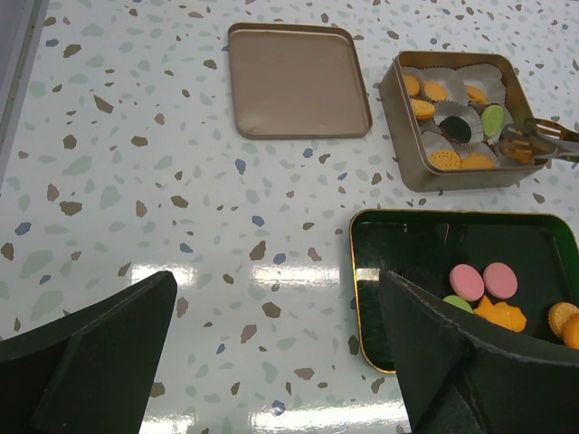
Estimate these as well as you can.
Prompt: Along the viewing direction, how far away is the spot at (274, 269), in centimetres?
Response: approximately 39.6 cm

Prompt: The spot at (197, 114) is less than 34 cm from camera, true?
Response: no

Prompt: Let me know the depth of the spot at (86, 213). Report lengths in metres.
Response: approximately 0.378 m

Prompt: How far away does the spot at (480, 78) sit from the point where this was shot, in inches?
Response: approximately 20.6 in

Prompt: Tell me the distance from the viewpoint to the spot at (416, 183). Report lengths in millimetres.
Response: approximately 451 mm

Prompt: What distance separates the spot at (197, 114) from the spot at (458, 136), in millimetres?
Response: approximately 356 mm

